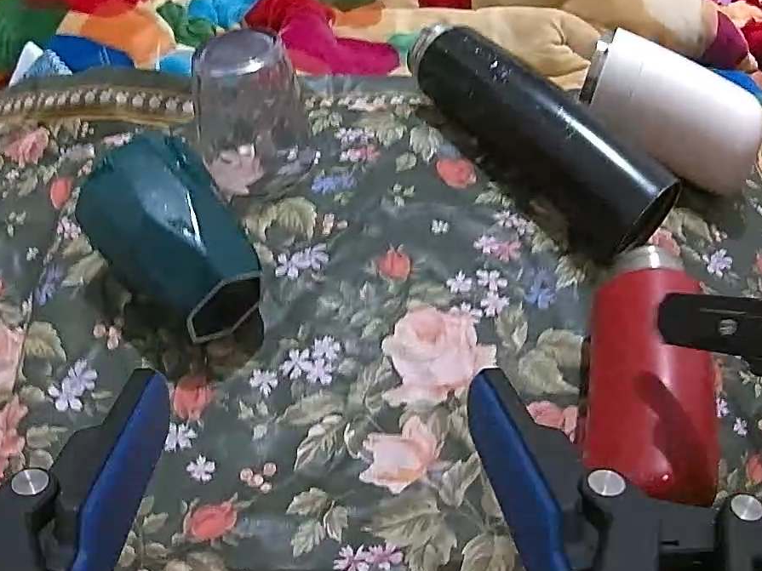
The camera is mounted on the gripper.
Prompt: Which way along the image's horizontal axis does the white flask need to go to meet the teal cup? Pick left or right.
A) left
B) right
Response: A) left

Prompt: Is the teal cup wider than 0.034 metres across?
A) Yes
B) No
Response: A) Yes

Prompt: If the robot picked up the teal cup, which way would it have to carry it in the image to reach the white flask, down or up?
A) down
B) up
Response: B) up

